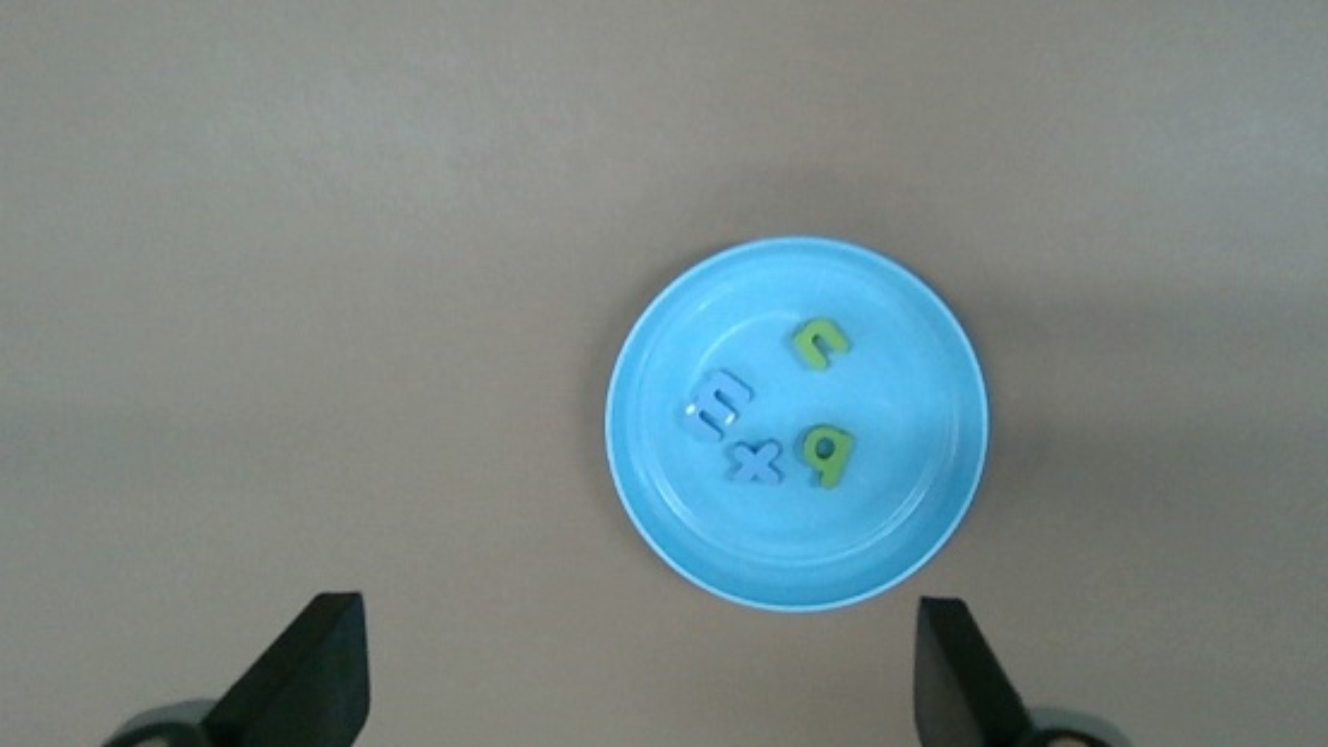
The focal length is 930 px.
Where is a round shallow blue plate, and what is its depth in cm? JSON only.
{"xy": [800, 414], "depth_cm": 50.6}
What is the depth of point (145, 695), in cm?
54.1
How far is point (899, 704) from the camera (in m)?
0.526
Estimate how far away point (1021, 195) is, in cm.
49.7
